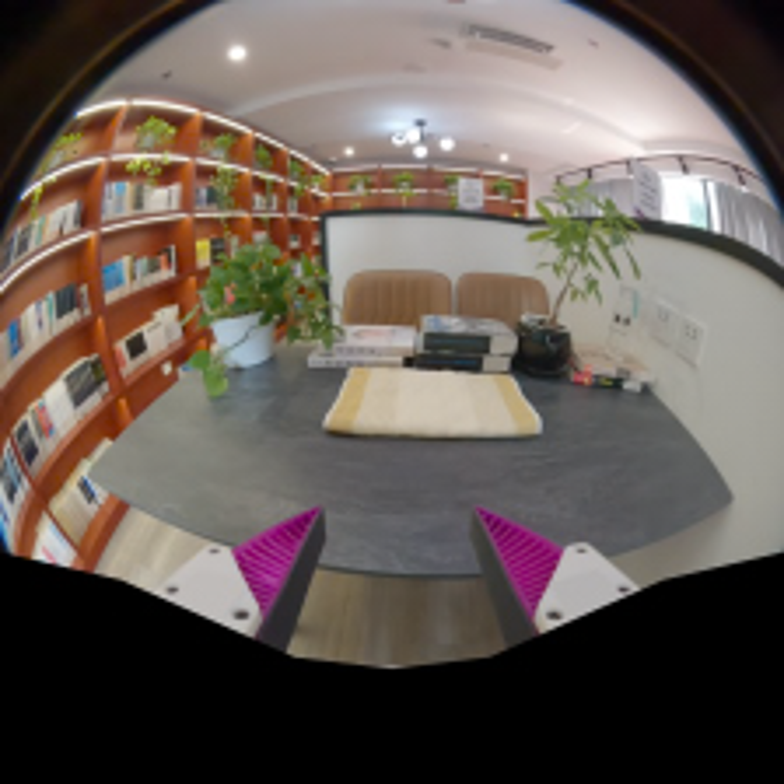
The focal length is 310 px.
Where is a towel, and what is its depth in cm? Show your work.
Location: (372, 400)
Edge pixels: (337, 402), (526, 402)
Size in pixels = 526 - 337 = 189 px
Real size ~ 33.3 cm
Depth = focal length * real size / size in pixels = 310 * 33.3 / 189 = 54.6 cm
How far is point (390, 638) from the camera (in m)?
0.795
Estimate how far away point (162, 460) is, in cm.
38.4
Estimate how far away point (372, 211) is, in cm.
147.4
